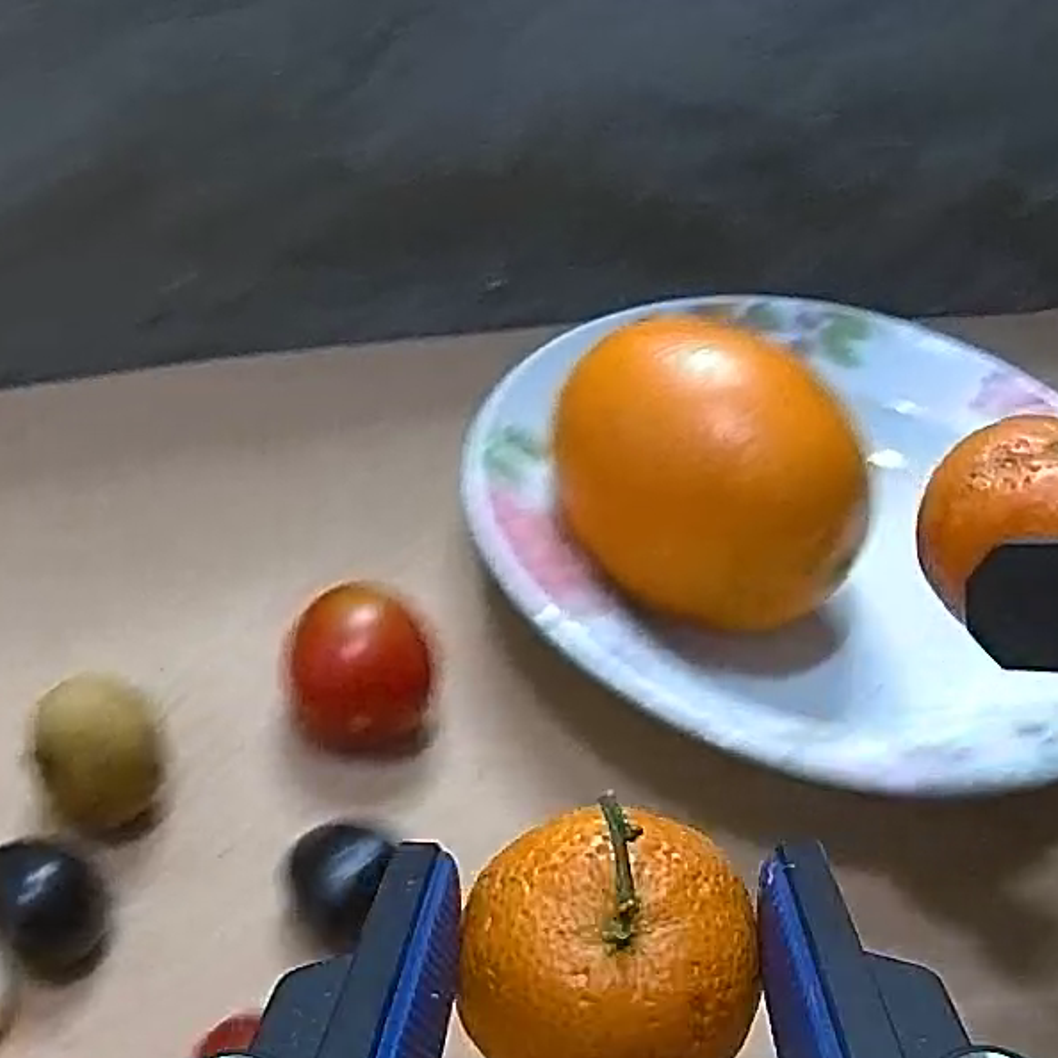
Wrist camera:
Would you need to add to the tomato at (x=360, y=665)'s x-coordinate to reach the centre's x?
yes

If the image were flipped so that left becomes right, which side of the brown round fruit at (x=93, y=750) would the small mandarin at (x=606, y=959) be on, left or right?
left

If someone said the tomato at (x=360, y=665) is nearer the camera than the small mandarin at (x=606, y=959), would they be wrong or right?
wrong

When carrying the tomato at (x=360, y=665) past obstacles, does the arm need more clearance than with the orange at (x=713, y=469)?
no

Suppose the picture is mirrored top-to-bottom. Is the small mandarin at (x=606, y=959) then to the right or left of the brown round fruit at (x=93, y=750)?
right

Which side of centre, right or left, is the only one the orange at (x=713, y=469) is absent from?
left

